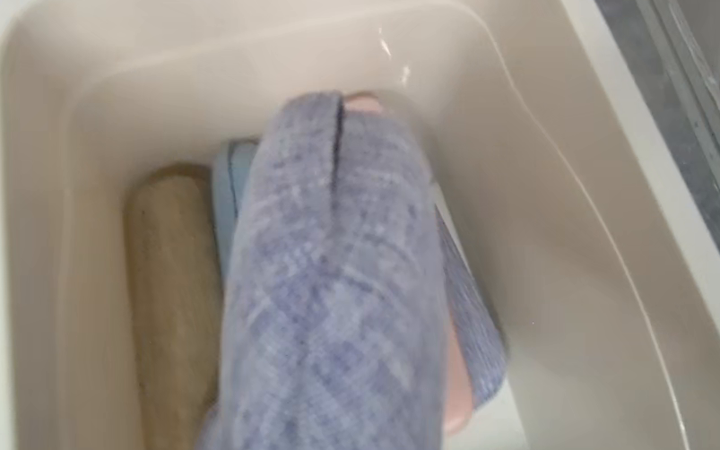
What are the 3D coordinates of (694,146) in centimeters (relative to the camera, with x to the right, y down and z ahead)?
(22.9, -5.3, 42.3)

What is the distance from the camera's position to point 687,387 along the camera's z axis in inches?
8.46

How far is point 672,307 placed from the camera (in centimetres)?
21.1

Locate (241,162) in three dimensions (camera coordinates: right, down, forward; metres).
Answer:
(-0.064, -0.032, 0.315)

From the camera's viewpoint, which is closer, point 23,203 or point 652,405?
point 23,203

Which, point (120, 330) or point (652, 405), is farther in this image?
point (120, 330)

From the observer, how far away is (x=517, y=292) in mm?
307

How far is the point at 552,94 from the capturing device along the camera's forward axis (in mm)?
239

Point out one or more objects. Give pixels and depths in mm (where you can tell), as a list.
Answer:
- lilac case (333, 361)
- tan case (169, 323): 285 mm
- blue case (230, 175)

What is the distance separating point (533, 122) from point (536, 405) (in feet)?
0.466

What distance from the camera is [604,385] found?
257 mm

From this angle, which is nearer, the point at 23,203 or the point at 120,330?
the point at 23,203

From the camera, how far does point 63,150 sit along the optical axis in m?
0.241

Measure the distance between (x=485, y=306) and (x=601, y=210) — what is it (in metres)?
0.107

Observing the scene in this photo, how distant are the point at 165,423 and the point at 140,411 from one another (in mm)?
14

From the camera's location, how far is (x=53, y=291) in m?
0.213

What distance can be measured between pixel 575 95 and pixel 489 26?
60 mm

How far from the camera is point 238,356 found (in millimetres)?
69
